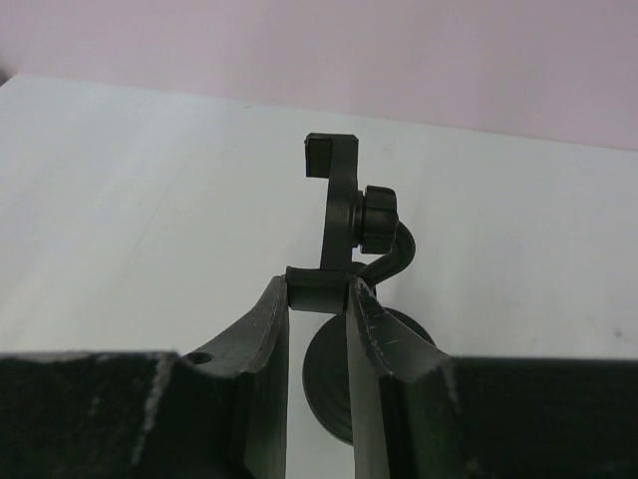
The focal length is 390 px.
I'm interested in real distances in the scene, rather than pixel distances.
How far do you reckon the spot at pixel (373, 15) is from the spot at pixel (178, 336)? 39.8 cm
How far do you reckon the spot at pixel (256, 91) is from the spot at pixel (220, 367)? 55.8 cm
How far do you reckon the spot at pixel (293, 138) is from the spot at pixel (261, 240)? 17.1 cm
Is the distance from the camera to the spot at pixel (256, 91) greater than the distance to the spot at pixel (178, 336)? yep
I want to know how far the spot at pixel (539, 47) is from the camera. 39.9 cm
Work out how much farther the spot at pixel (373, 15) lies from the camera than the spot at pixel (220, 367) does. 35.9 cm
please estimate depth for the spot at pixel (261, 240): 44.7 cm
